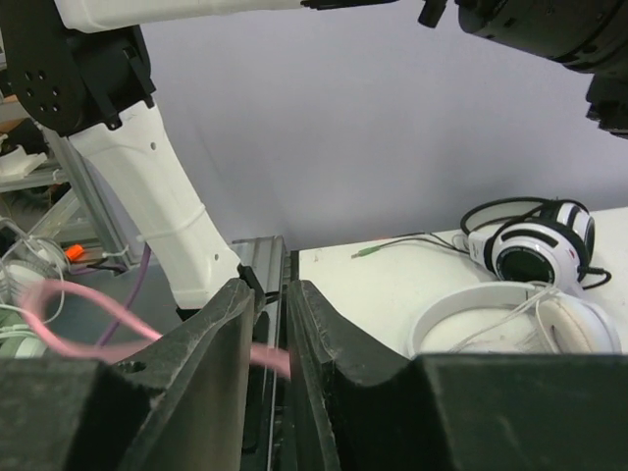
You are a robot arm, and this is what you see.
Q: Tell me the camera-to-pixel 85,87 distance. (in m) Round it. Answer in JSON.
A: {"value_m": 0.30}
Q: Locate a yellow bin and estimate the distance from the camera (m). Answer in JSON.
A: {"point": null, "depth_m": null}
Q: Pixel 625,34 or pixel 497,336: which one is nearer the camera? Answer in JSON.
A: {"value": "pixel 625,34"}
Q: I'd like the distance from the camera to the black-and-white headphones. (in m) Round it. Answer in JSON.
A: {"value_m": 0.51}
